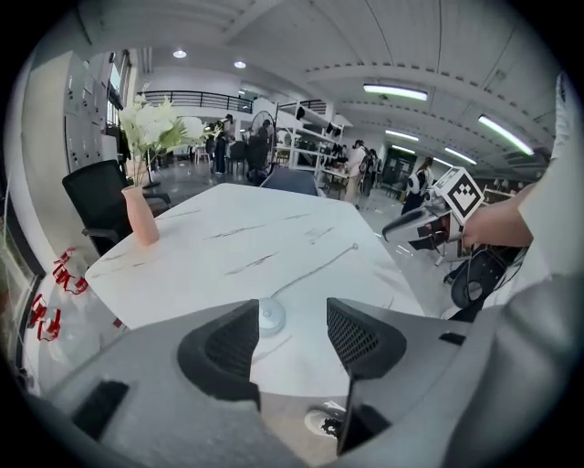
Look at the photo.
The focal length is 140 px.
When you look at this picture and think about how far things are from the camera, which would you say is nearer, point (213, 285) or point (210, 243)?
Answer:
Point (213, 285).
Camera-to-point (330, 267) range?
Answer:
273 millimetres.
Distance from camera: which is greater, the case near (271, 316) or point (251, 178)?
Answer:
Point (251, 178).
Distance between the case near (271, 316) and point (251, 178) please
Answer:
2602 millimetres.
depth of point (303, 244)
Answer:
330 millimetres.
